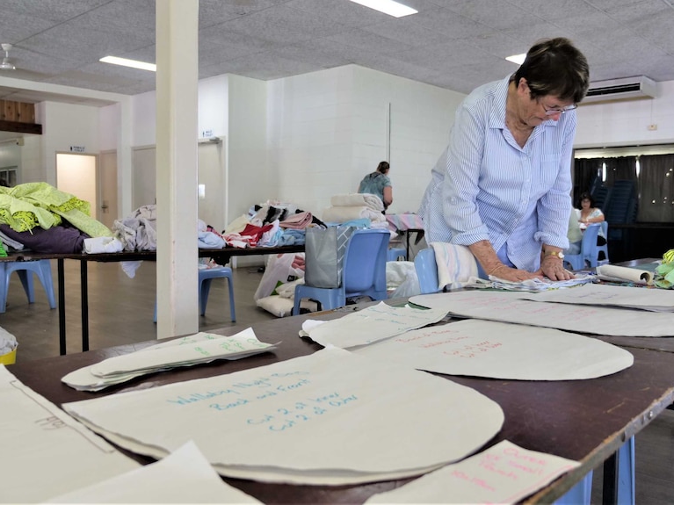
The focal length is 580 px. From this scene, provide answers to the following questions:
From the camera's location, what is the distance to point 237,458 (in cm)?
45

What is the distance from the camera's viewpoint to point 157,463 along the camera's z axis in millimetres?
425

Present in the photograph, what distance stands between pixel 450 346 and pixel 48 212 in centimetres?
278

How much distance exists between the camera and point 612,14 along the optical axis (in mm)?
5607

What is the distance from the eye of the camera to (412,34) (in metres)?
6.37

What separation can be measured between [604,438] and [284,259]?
15.0ft

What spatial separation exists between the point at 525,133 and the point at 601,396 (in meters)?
1.21

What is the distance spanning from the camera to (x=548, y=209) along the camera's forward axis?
1819 millimetres

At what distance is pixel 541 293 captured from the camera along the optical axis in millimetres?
1345

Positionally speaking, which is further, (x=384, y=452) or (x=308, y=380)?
(x=308, y=380)

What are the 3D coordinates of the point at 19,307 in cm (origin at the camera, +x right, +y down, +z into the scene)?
(-264, 46, 491)

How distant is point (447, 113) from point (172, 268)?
8.38 meters

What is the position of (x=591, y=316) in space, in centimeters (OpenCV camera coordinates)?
(48, 12, 108)

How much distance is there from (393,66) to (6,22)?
14.7 ft

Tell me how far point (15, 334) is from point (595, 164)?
831 cm

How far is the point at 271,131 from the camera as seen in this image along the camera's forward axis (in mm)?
8745

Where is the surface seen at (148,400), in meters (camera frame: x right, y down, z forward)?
(-0.19, 0.15, 0.58)

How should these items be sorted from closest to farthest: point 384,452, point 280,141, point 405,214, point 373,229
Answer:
point 384,452 → point 373,229 → point 405,214 → point 280,141

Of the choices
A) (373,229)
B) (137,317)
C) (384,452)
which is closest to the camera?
(384,452)

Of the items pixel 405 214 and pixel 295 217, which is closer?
pixel 295 217

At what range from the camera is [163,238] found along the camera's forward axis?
5.15 ft

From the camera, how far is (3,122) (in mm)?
10188

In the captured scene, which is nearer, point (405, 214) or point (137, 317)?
point (137, 317)
